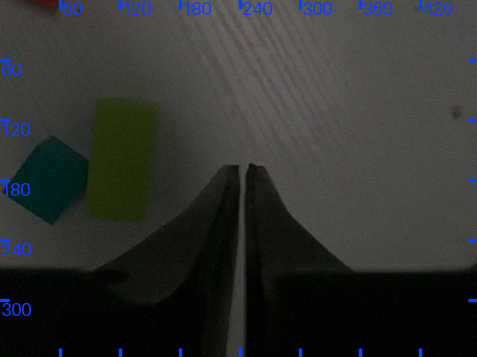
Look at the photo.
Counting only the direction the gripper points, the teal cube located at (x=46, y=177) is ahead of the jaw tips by 0.04 metres.
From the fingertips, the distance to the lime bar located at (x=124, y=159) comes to 0.09 metres.
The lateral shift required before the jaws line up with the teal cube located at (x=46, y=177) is 0.08 metres left.
